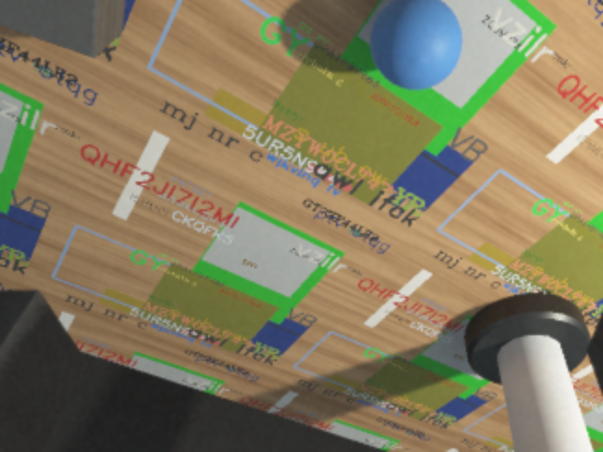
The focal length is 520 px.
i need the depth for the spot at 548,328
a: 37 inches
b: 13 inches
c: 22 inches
b
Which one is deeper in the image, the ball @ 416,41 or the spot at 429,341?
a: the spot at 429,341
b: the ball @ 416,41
a
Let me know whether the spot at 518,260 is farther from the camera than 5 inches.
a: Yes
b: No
a
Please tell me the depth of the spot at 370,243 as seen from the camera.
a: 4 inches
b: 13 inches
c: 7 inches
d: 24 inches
b
